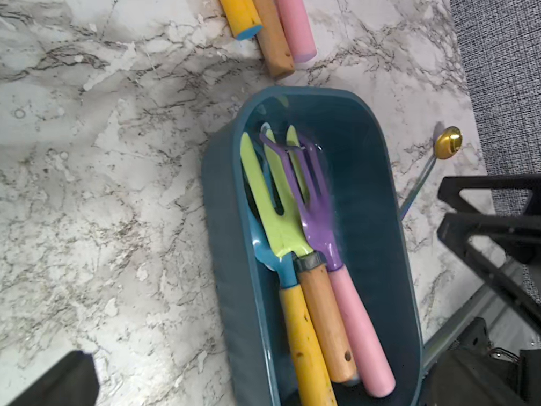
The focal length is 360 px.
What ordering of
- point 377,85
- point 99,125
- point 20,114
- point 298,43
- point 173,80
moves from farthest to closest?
point 377,85, point 298,43, point 173,80, point 99,125, point 20,114

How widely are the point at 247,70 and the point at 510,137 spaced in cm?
54.3

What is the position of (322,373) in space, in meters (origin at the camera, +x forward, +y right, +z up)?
(0.264, 0.035, -0.108)

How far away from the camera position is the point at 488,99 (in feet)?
2.075

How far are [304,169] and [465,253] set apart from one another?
12.4 centimetres

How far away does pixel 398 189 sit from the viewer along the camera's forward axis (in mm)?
438

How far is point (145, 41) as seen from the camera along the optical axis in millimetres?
239

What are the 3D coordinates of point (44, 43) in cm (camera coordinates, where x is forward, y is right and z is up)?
(19.8, -13.3, 8.8)

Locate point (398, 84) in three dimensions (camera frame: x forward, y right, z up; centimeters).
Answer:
(46.0, 16.6, 14.7)

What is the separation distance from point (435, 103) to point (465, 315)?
27.4 centimetres

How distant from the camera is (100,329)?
213mm

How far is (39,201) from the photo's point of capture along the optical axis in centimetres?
19.5

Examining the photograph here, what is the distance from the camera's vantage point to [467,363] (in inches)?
3.25

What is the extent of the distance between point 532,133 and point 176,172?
24.47 inches

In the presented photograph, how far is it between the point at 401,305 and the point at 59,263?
0.851 ft

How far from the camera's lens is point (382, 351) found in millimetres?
306

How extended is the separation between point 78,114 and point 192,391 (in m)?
0.181

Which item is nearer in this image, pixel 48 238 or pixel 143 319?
pixel 48 238

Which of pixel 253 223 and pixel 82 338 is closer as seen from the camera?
pixel 82 338

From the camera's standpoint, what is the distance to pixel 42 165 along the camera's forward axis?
0.196 m

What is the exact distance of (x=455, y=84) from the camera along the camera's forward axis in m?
0.579

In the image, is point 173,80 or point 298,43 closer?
point 173,80

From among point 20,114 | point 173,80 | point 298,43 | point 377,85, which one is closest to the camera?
point 20,114
